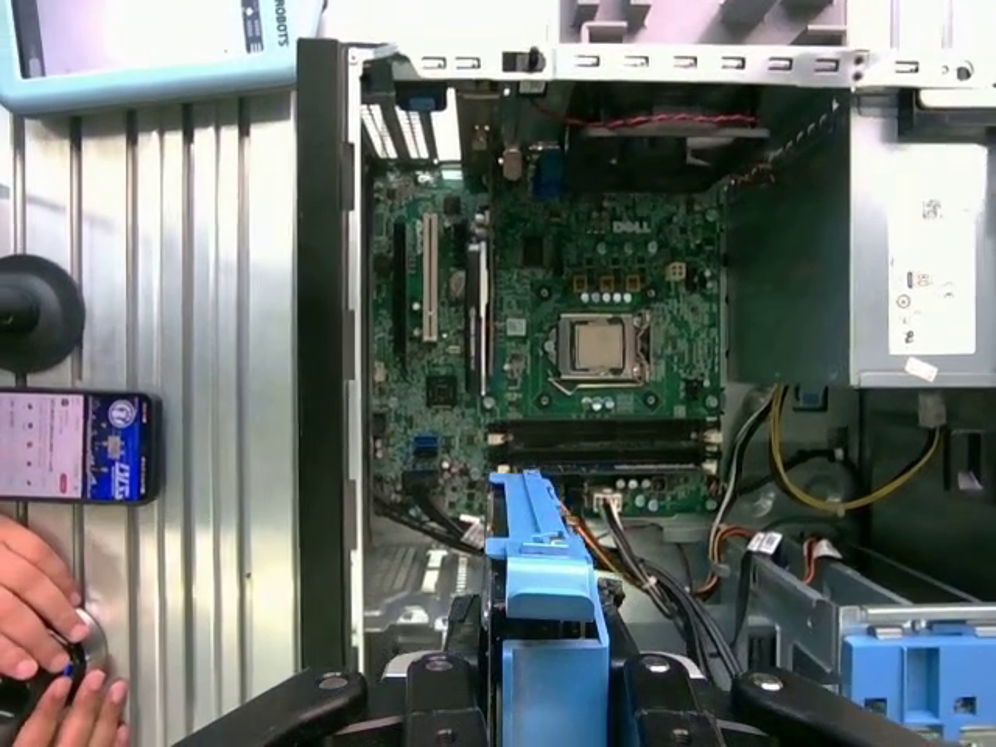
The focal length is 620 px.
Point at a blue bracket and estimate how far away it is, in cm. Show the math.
Location: (554, 677)
Opposite edges: (505, 613), (599, 606)
Size in pixels = sqrt((599 - 505)^2 + (613 - 606)^2) = 94 px
Actual size: about 1.9 cm
Depth = focal length * actual size / size in pixels = 620 * 1.9 / 94 = 12.5 cm
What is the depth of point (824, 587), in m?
0.380
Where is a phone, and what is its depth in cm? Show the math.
Location: (73, 444)
Opposite edges: (80, 391), (80, 501)
Size in pixels = 501 - 391 = 110 px
Actual size: about 7.7 cm
Depth = focal length * actual size / size in pixels = 620 * 7.7 / 110 = 43.4 cm
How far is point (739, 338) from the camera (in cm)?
42.4
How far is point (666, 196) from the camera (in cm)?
43.2
